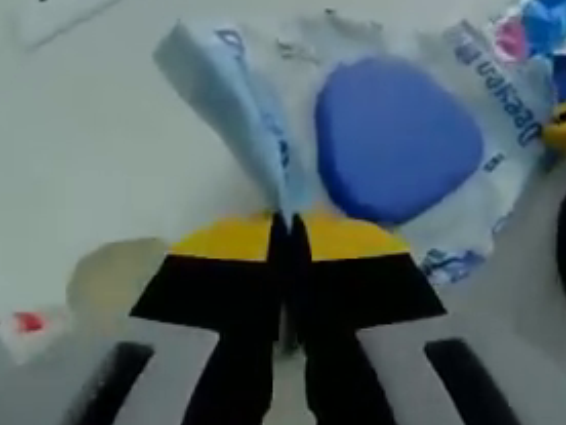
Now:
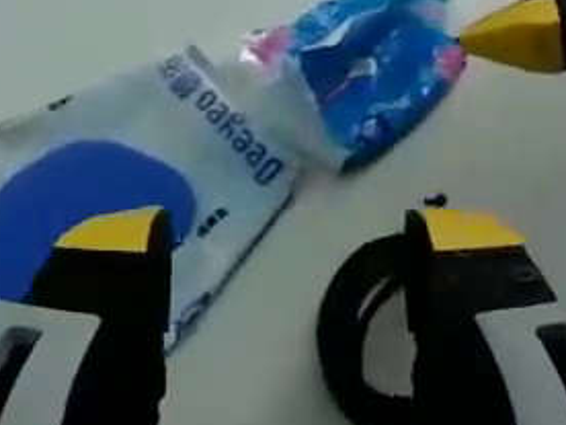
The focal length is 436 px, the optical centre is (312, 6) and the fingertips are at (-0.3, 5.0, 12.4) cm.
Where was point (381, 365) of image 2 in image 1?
out of view
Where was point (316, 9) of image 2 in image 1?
out of view
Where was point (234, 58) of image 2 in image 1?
[490, 41]
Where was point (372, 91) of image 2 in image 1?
out of view
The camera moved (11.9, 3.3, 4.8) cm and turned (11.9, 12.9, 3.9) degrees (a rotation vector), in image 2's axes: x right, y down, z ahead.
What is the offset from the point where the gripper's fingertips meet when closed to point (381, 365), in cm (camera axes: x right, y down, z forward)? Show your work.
In image 1: out of view, so can't triangulate
Depth ≈ 15.5 cm
Right of the camera ≈ 3.3 cm
Down from the camera ≈ 17.3 cm
From the fingertips = (right, down, depth) - fingertips = (3.3, 17.3, 15.5) - (-0.3, 5.0, 12.4) = (3.6, 12.3, 3.1) cm
Between the fingers? no
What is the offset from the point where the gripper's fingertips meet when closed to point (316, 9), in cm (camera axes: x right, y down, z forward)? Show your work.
In image 1: out of view, so can't triangulate
Depth ≈ 29.3 cm
Right of the camera = (x - centre x) * depth / focal length = (316 - 312) * 29.3 / 436 = 0.3 cm
Down from the camera = (y - centre y) * depth / focal length = (9 - 6) * 29.3 / 436 = 0.2 cm
From the fingertips = (right, down, depth) - fingertips = (0.3, 0.2, 29.3) - (-0.3, 5.0, 12.4) = (0.6, -4.8, 16.9) cm
Between the fingers? no
